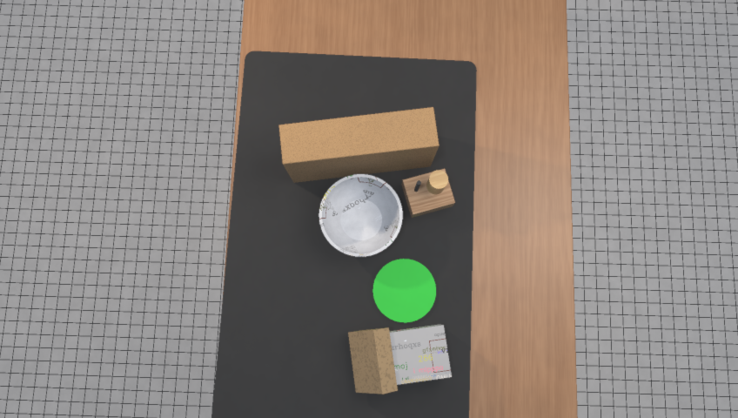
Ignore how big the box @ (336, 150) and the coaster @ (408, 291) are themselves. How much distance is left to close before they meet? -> 6 inches
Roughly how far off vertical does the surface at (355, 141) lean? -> 90°
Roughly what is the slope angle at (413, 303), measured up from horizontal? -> 0°
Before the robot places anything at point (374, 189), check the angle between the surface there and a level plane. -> 61°
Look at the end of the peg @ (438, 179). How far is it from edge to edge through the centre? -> 1 inch
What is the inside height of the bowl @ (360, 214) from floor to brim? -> 2 inches
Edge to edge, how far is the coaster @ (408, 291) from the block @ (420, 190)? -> 3 inches
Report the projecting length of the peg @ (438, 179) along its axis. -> 2 inches
